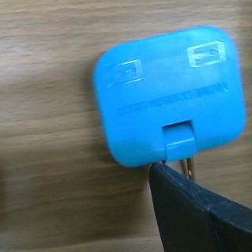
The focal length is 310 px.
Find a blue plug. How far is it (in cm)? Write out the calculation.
Location: (170, 96)
Opposite edges: (101, 122), (243, 94)
Span in pixels = √((243 - 101)² + (122 - 94)²) = 145 px
Actual span ≈ 6.0 cm
Distance from the camera = focal length · actual span / span in pixels = 310 · 6.0 / 145 = 12.8 cm
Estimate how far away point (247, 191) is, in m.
0.163
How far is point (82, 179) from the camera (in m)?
0.156
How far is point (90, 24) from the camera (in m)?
0.145
